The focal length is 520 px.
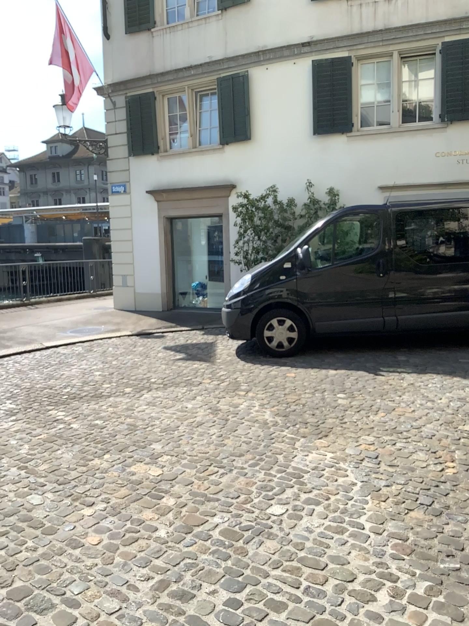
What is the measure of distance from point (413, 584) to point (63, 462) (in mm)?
2471

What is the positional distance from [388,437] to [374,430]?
172 millimetres

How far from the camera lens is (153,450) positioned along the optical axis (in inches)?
151

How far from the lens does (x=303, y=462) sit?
3.49m

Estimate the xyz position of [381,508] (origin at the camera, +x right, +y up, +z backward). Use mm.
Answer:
(790, -1071, -2838)

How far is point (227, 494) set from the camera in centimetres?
309

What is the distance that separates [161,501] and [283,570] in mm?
953

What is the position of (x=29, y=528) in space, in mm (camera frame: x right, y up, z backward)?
(-1118, -1175, -2834)

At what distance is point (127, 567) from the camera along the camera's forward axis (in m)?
2.42

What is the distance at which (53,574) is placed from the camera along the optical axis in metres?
2.40

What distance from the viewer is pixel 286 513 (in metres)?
2.83

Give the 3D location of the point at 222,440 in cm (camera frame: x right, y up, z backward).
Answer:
(-10, -97, -395)

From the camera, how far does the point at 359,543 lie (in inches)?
99.5

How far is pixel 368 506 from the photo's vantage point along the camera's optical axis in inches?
113

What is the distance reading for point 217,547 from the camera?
254 centimetres
